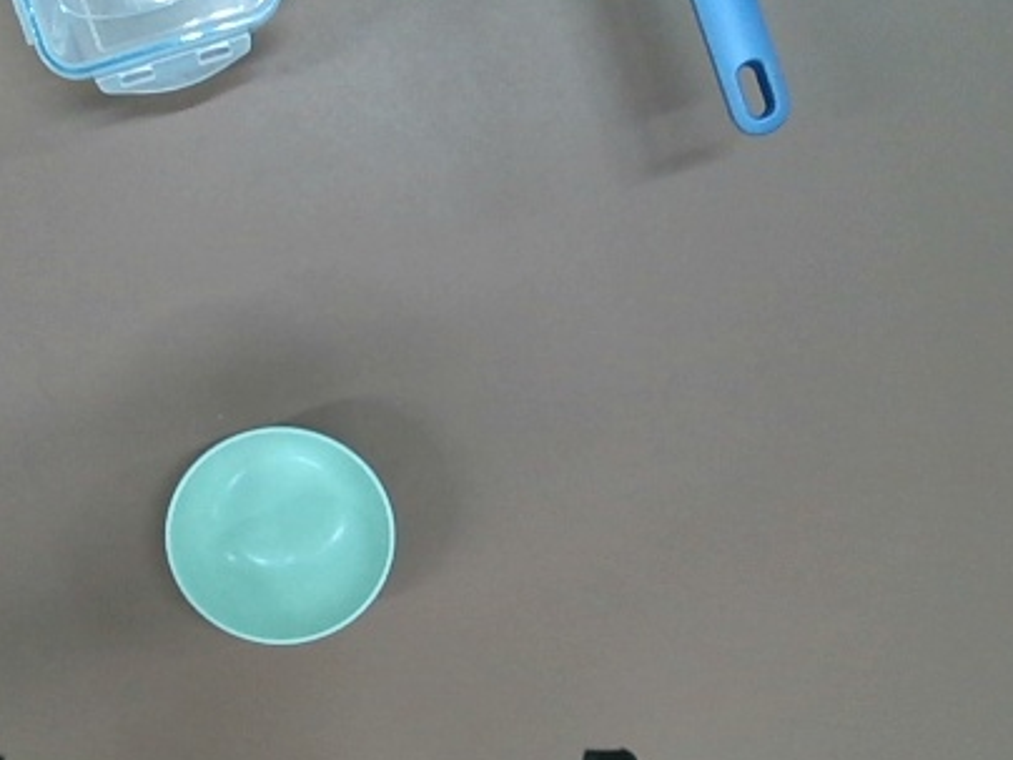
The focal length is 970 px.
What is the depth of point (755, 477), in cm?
62.2
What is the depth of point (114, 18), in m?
0.502
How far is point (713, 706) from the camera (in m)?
0.655
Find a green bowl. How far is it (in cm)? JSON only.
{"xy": [279, 538], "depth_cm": 61.5}
